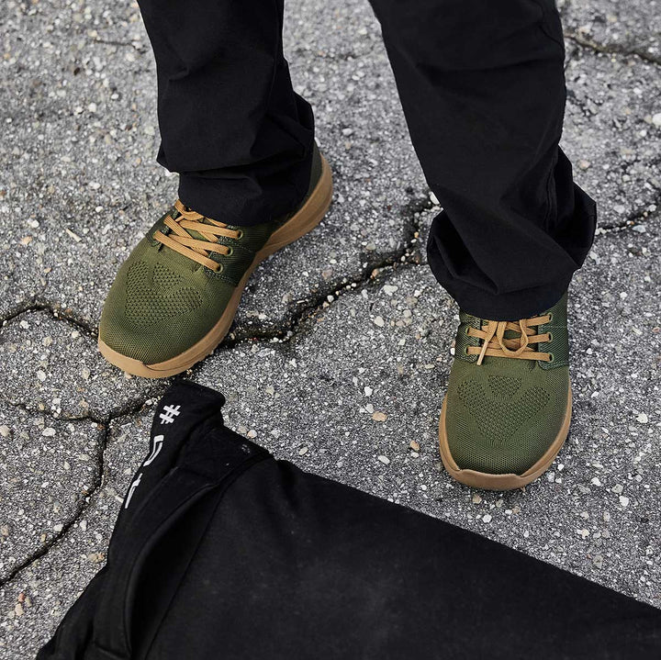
Query: Could you tell me how far apart the point at (245, 307) and the green sneaker located at (194, 283) really are?
Result: It's about 7.3 cm.
Query: how far away is the point at (333, 412) from the gum rubber sole located at (227, 318)
Result: Close to 13.2 cm.
Query: Q: distance between the knit sneaker upper located at (508, 390) and the point at (47, 308)?
Result: Roughly 44.6 cm in a straight line.
